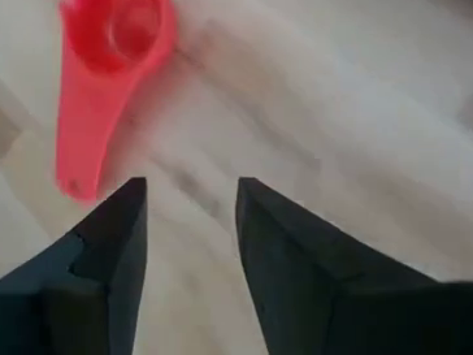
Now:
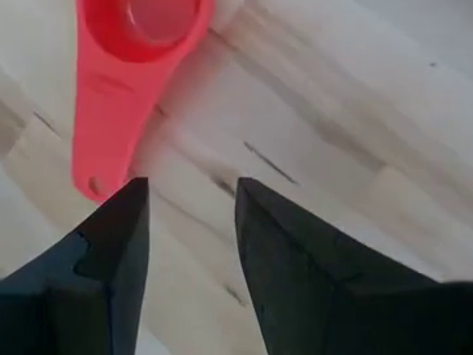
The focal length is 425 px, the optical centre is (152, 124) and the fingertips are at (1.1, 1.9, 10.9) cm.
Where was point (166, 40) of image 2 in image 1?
[137, 58]
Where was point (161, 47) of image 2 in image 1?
[132, 63]
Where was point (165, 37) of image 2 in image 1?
[136, 55]
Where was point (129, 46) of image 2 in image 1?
[107, 63]
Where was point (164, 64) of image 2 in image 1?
[131, 77]
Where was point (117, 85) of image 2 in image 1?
[94, 96]
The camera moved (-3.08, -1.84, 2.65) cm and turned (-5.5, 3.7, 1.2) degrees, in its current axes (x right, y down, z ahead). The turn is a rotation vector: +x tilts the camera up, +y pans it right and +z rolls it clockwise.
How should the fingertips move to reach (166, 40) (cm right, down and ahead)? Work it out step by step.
Match in image 1: (137, 58)
Lens distortion: small
With the camera's turn undone = (137, 58) rotated by (5.5, -3.7, -1.2) degrees = (107, 16)
Disparity in x = 107 − 166 = -59 px
Pixels from centre = 107 − 152 = -45 px
Depth = (focal length × move right − pixels from centre × move ahead) ÷ disparity = (425 × (-3.08) − (-45) × 2.65) ÷ (-59) = (-1309 − (-119.25)) ÷ (-59) = -1189.75 ÷ (-59) = 20.2 cm
Right of the camera = (x − centre x) × depth ÷ focal length = (166 − 152) × 20.2 ÷ 425 = 0.7 cm
Down from the camera = (y − centre y) × depth ÷ focal length = (40 − 124) × 20.2 ÷ 425 = -4.0 cm
Offset = (right, down, depth) − fingertips = (0.7, -4.0, 20.2) − (1.1, 1.9, 10.9) = (-0.4, -5.9, 9.3) cm
If I closed now, would that point be between the fingertips? no
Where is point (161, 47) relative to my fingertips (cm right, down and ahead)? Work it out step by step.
Match in image 1: (132, 63)
Lens distortion: small
With the camera's turn undone = (132, 63) rotated by (5.5, -3.7, -1.2) degrees = (102, 21)
Disparity in x = 102 − 161 = -59 px
Pixels from centre = 102 − 152 = -50 px
Depth = (focal length × move right − pixels from centre × move ahead) ÷ disparity = (425 × (-3.08) − (-50) × 2.65) ÷ (-59) = (-1309 − (-132.5)) ÷ (-59) = -1176.5 ÷ (-59) = 19.9 cm
Right of the camera = (x − centre x) × depth ÷ focal length = (161 − 152) × 19.9 ÷ 425 = 0.4 cm
Down from the camera = (y − centre y) × depth ÷ focal length = (47 − 124) × 19.9 ÷ 425 = -3.6 cm
Offset = (right, down, depth) − fingertips = (0.4, -3.6, 19.9) − (1.1, 1.9, 10.9) = (-0.7, -5.5, 9.0) cm
If I closed now, would that point be between the fingertips? no
